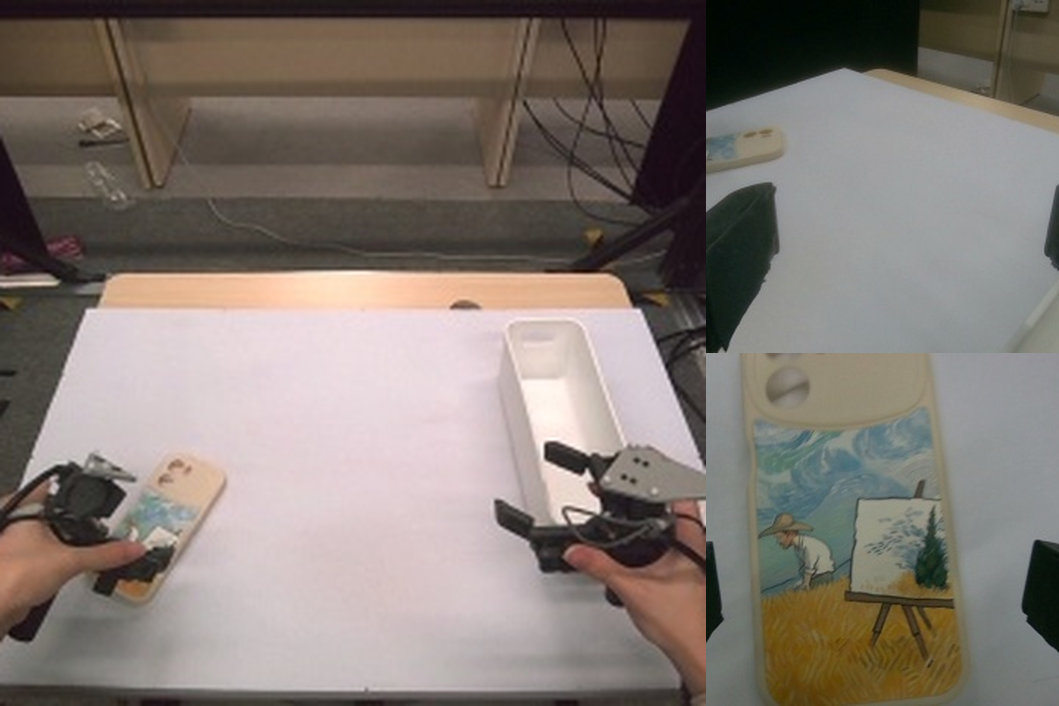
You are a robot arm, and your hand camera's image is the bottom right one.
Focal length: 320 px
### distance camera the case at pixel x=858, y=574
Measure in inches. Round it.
Maybe 5 inches.

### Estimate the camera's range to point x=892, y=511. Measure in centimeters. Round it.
I'd estimate 13 centimeters.

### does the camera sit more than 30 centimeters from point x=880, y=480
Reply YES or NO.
NO

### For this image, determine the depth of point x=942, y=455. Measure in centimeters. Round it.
15 centimeters, roughly.

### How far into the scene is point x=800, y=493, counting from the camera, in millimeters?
125 millimeters.

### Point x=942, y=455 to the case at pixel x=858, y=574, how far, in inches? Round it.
About 3 inches apart.

